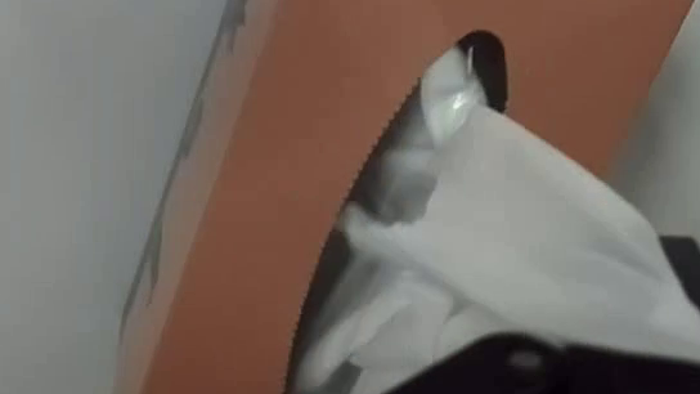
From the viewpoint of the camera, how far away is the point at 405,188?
28.1 centimetres

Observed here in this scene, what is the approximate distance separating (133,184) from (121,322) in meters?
0.066

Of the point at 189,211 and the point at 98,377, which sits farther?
the point at 98,377

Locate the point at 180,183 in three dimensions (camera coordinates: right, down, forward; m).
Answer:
(-0.059, -0.005, 0.350)

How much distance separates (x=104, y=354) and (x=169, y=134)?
0.112m

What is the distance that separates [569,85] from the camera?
0.283 meters

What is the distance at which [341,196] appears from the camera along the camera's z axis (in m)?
0.287

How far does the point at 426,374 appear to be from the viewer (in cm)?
11.8

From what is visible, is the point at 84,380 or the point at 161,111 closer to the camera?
the point at 161,111

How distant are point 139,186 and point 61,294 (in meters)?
0.061

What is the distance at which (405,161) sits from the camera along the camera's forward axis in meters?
0.283

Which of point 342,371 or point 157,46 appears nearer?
point 342,371

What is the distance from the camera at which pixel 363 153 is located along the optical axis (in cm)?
28.1

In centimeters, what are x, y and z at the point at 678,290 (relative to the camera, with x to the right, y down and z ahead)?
(5.0, 1.4, 13.9)

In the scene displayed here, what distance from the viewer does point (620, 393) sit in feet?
0.361

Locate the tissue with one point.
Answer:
(547, 233)

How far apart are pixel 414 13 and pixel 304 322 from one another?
0.107m

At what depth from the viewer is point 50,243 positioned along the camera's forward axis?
42.0 cm
